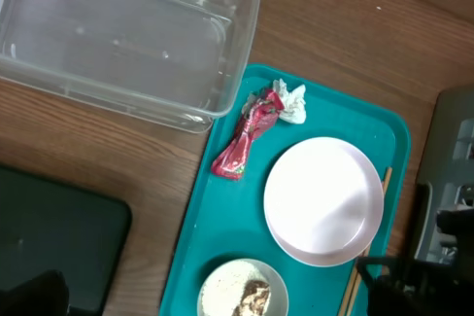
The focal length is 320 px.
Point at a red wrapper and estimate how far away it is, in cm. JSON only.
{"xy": [258, 120], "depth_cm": 42.4}
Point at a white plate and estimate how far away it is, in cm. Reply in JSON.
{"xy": [322, 193], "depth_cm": 47.5}
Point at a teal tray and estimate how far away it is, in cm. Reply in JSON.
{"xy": [225, 233], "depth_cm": 45.2}
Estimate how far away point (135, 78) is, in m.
0.44
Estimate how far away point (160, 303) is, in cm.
42.5
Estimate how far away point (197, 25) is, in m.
0.46
